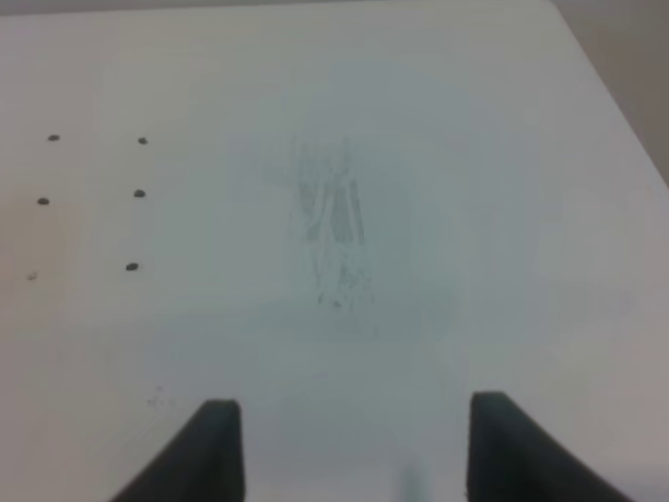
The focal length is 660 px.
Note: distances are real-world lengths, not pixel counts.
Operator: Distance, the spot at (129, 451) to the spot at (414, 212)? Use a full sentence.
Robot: Going straight from the spot at (129, 451) to the spot at (414, 212) covers 25.0 cm.
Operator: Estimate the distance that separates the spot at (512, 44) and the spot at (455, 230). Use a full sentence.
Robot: The distance of the spot at (512, 44) from the spot at (455, 230) is about 24.3 cm.
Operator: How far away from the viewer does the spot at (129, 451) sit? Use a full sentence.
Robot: The spot at (129, 451) lies at roughly 36.6 cm from the camera.
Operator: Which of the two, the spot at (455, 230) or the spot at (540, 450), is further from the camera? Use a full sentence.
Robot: Comparing the spot at (540, 450) and the spot at (455, 230), the more distant object is the spot at (455, 230).
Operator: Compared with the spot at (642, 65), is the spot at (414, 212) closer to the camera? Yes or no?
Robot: yes
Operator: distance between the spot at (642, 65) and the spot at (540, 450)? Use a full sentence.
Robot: In the real scene, the spot at (642, 65) and the spot at (540, 450) are separated by 76.7 cm, point to point.
